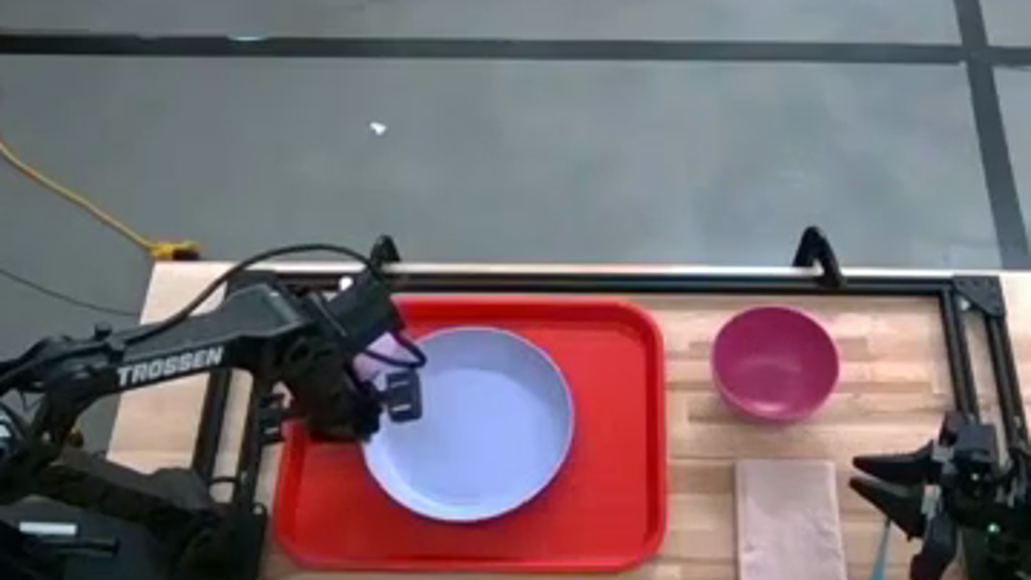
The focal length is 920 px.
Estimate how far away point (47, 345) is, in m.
0.685
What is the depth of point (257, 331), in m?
0.784
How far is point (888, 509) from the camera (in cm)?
88.2
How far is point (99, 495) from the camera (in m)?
0.795
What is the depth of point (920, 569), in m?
0.824
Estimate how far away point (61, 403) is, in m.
0.682
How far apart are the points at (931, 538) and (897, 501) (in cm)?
7.6
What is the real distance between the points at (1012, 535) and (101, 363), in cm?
78.8
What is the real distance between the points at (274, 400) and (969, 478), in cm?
69.6
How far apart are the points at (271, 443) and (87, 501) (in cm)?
21.3
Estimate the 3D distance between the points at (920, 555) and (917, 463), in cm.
11.3
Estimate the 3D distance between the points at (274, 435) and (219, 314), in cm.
20.9
